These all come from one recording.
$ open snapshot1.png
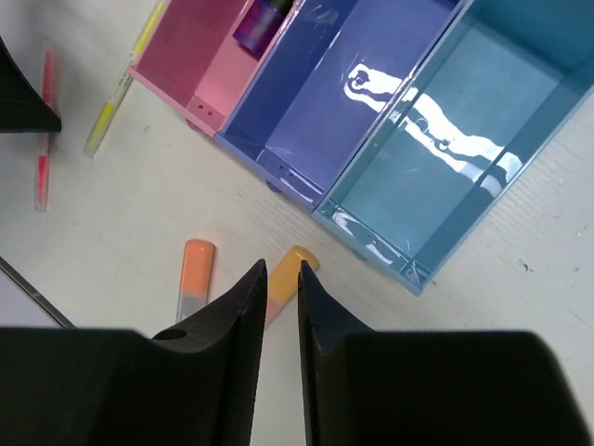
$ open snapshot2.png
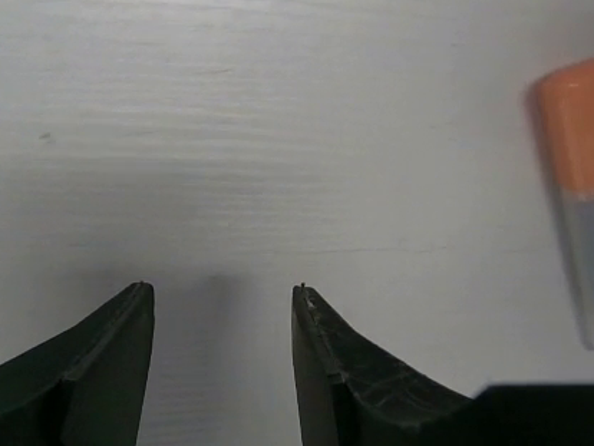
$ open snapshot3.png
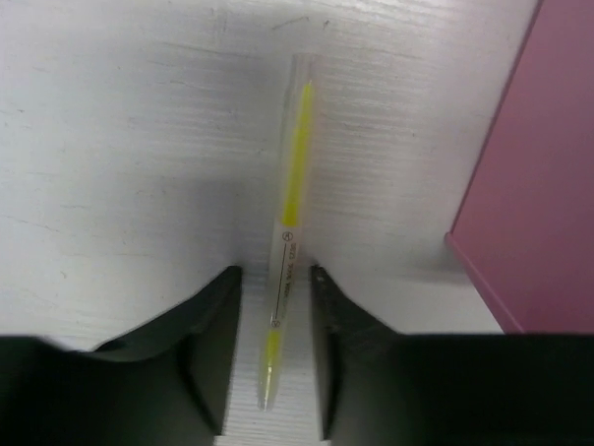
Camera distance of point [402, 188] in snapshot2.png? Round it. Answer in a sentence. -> The distance between the lens and point [402, 188] in snapshot2.png is 20 centimeters.
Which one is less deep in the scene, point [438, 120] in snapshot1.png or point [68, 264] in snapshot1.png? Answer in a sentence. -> Of point [438, 120] in snapshot1.png and point [68, 264] in snapshot1.png, the shallower in depth is point [438, 120] in snapshot1.png.
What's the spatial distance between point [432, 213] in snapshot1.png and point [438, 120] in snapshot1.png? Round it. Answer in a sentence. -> Between point [432, 213] in snapshot1.png and point [438, 120] in snapshot1.png, the distance is 6 centimeters.
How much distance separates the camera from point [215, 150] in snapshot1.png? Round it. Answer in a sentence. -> Point [215, 150] in snapshot1.png sits 30 centimeters from the camera.
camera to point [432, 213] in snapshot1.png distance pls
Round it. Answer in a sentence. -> Judging by eye, point [432, 213] in snapshot1.png is 26 centimeters from the camera.
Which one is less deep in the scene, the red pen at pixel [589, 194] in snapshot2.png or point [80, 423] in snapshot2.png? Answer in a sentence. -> Of the red pen at pixel [589, 194] in snapshot2.png and point [80, 423] in snapshot2.png, the shallower in depth is point [80, 423] in snapshot2.png.
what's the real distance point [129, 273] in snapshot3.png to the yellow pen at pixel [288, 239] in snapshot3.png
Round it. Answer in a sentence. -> The distance separating point [129, 273] in snapshot3.png and the yellow pen at pixel [288, 239] in snapshot3.png is roughly 6 centimeters.
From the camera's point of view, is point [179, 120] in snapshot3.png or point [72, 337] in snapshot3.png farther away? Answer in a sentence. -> Of the two, point [72, 337] in snapshot3.png and point [179, 120] in snapshot3.png, the farther is point [72, 337] in snapshot3.png.
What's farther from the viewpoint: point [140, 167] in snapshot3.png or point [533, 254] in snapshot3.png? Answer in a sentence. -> Of point [140, 167] in snapshot3.png and point [533, 254] in snapshot3.png, the one sitting further away is point [140, 167] in snapshot3.png.
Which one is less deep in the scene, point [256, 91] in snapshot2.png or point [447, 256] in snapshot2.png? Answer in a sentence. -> When point [256, 91] in snapshot2.png and point [447, 256] in snapshot2.png are compared by distance to the camera, the closer is point [256, 91] in snapshot2.png.
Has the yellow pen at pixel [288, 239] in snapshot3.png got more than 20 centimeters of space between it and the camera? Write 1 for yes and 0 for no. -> 0
